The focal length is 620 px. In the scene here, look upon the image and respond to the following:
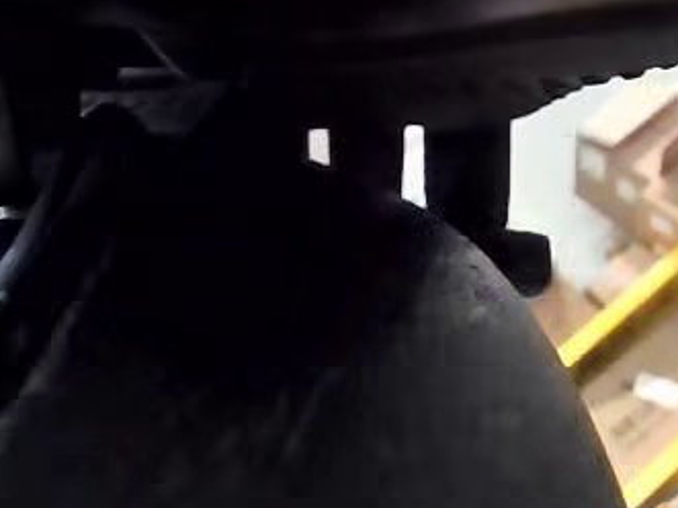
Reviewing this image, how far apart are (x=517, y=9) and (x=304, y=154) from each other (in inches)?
1.20

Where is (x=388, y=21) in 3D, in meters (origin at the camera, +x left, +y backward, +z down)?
(-0.005, -0.058, -0.022)

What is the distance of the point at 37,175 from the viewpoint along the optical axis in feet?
0.22

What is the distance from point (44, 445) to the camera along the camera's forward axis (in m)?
0.05

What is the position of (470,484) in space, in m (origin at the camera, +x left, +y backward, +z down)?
(-0.010, -0.054, 0.019)

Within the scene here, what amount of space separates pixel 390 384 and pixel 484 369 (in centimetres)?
1.1

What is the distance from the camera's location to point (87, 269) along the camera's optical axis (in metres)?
0.06

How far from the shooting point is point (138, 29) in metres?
0.06

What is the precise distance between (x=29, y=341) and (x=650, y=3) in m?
0.07

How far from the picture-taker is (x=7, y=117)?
6.2 cm

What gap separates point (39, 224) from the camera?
0.191ft

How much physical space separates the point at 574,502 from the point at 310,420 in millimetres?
25

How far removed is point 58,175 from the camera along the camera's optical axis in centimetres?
6.2

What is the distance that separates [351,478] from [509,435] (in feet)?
0.05

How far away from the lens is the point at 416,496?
5.2 cm

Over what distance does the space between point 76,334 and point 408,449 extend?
0.03 meters

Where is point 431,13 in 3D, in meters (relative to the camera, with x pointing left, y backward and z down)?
(-0.008, -0.057, -0.022)

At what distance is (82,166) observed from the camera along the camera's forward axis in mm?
62
